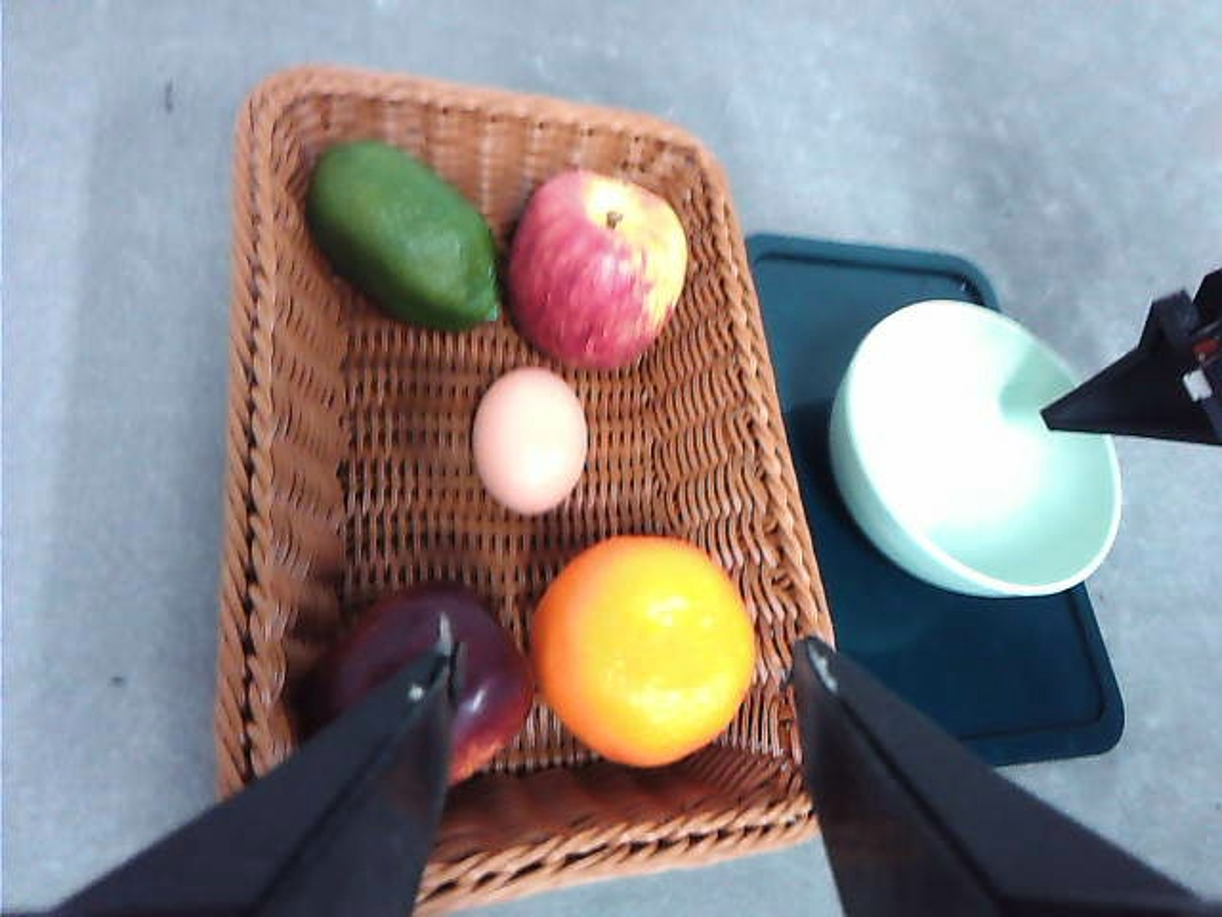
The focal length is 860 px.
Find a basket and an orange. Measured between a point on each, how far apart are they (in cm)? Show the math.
Basket: at (358, 501), depth ≈ 33.0 cm
Orange: at (642, 639), depth ≈ 27.9 cm
Difference across the image ≈ 11.5 cm
Depth difference = 33.0 - 27.9 = 5.1 cm
Total distance = √(difference across the image² + depth difference²) = √(11.5² + 5.1²) = 12.6 cm
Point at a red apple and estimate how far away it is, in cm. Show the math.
Position in the image: (600, 243)
Edge pixels: (571, 364), (620, 179)
Apparent size = √((620 - 571)² + (364 - 179)²) = 191 px
Real size ≈ 7.6 cm
Distance = focal length × real size / apparent size = 860 × 7.6 / 191 = 34.2 cm
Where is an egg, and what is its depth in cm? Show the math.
Position in the image: (527, 438)
Edge pixels: (529, 367), (529, 514)
Apparent size = 514 - 367 = 147 px
Real size ≈ 5.9 cm
Distance = focal length × real size / apparent size = 860 × 5.9 / 147 = 34.5 cm
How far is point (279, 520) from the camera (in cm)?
27.1
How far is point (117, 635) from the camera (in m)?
0.295
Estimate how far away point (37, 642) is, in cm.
28.7
